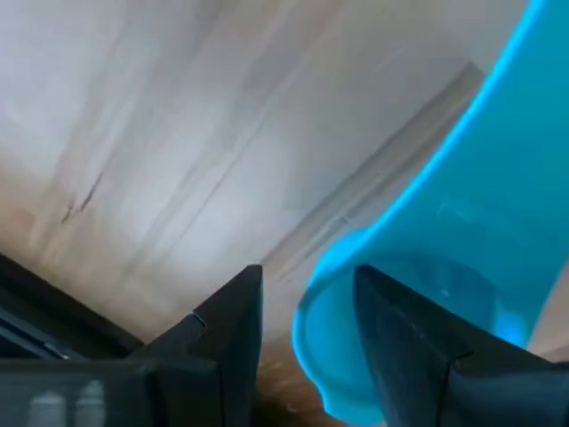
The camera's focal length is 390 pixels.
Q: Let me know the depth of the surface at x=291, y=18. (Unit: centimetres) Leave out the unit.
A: 10
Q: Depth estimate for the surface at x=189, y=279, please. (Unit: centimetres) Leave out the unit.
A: 16
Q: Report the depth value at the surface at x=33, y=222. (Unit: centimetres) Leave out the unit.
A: 15
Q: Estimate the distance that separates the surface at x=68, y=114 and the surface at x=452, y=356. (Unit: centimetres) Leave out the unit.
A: 13
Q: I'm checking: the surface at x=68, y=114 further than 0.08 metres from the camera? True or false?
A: True.
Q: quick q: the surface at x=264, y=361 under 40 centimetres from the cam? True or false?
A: True.
